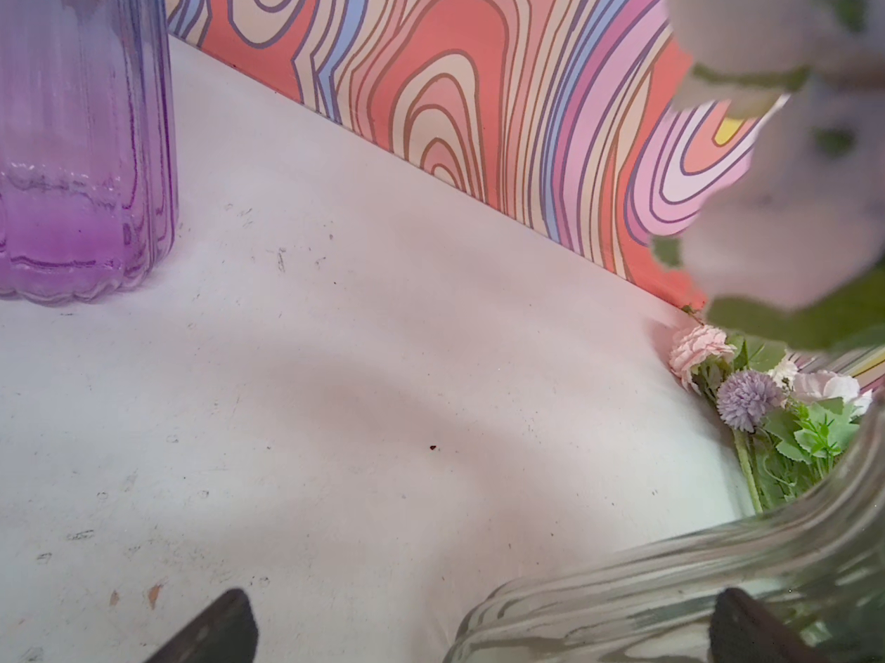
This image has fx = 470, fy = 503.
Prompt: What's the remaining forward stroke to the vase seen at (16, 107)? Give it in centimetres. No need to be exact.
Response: Roughly 12 centimetres

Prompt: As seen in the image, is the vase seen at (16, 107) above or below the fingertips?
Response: Above

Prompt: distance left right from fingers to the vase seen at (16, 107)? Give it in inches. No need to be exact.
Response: 6 inches to the left

